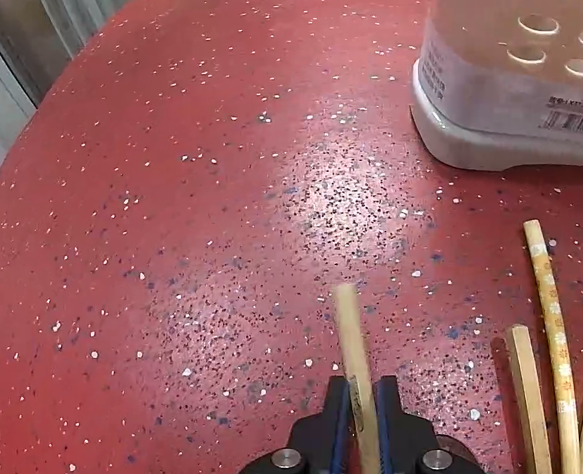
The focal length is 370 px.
Query: Along the optical axis, what's the offset from the point at <440, 470> to the point at <527, 400>, in mm? Leave out the unit.
Result: 30
Query: Any idea how far the point at <167, 121> is from the point at <440, 470>, in mm? Leave out the unit.
Result: 228
Query: Which is further into the scene, the point at <459, 358> or the point at <220, 234>?
Result: point at <220, 234>
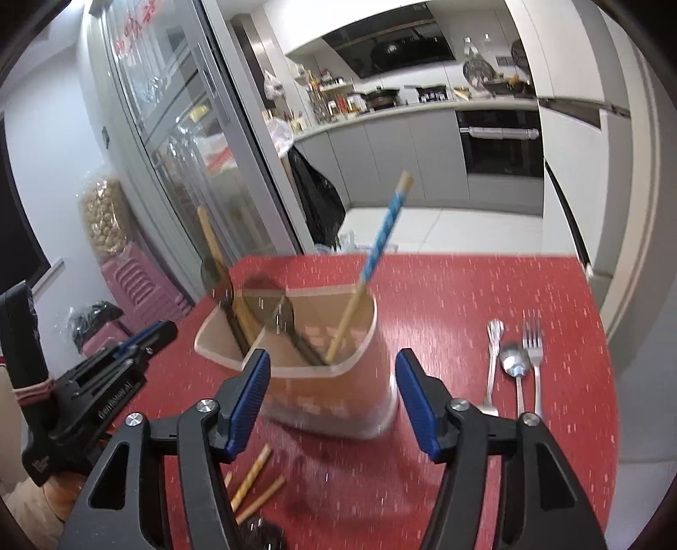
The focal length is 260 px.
Query: Along the optical axis, what's the offset from the point at <127, 279> to the point at <441, 162>, in mm? Leave out the unit.
Result: 383
Query: Any idea how far the point at <312, 109> is from the point at <539, 173>, in mm? Leave out the unit.
Result: 1908
Query: Which is further into the scene, the point at <298, 299> or the point at <421, 411>?
Result: point at <298, 299>
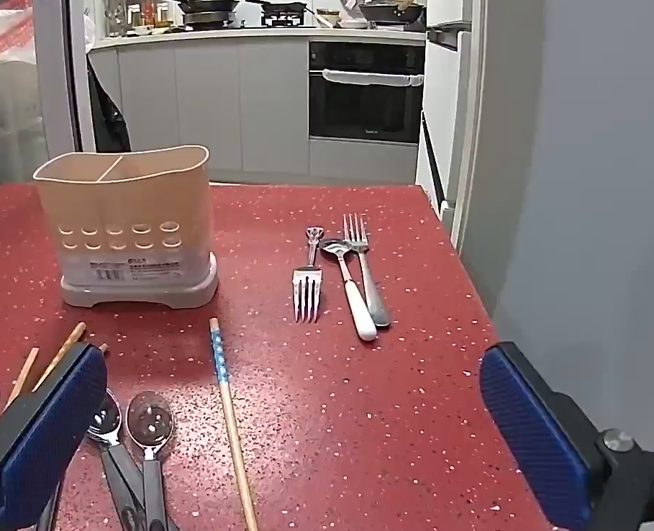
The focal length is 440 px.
Query: Along the optical axis, what's the offset from the point at <110, 198> to the point at <115, 133>, in mm? Leave out the unit.
Result: 701
Query: Any idea how far the point at <110, 198> is from the point at <637, 321>, in mm? Leave out the unit.
Result: 699
Query: Which is further into the scene, the point at <496, 286> or the point at <343, 8>?
Result: point at <343, 8>
